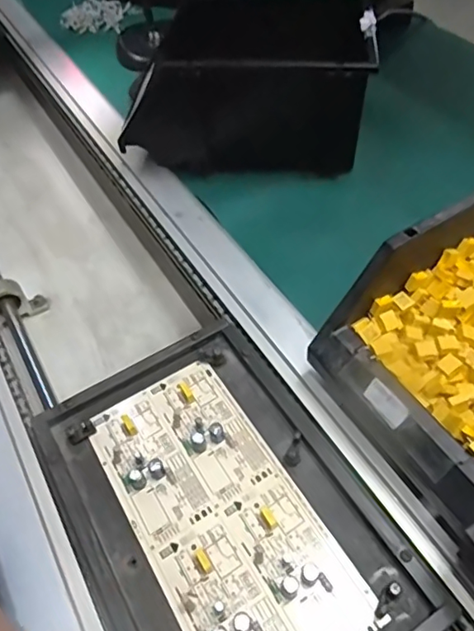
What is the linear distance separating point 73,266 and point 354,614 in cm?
50.6

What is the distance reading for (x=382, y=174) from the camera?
577mm

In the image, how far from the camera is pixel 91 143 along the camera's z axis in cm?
67.8

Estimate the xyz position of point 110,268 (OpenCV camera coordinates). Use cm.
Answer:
(-15.7, -5.8, 65.8)

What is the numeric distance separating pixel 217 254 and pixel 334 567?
287 millimetres

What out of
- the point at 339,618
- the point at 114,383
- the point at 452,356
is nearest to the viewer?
the point at 339,618

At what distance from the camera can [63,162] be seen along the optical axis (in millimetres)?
819

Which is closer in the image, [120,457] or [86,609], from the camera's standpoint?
[86,609]

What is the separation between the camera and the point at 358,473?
1.209 feet

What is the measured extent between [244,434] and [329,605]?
0.121m

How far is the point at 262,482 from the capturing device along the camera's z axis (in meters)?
0.361

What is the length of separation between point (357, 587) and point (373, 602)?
12 mm

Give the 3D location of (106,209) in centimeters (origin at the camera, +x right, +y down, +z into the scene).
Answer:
(-18.2, -15.0, 74.3)

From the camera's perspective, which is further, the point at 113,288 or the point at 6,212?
the point at 6,212

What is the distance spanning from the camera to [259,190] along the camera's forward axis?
55.6 cm

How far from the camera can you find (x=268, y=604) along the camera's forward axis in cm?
31.6

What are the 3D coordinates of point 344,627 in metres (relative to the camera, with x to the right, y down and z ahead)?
(0.062, 0.179, 0.305)

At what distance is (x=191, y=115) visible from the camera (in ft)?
1.767

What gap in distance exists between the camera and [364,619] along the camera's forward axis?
30.7 cm

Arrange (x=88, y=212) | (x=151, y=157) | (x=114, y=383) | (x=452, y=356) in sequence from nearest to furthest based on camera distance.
(x=452, y=356), (x=114, y=383), (x=151, y=157), (x=88, y=212)

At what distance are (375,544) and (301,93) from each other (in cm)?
39.6

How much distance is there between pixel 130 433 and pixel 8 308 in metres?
0.276
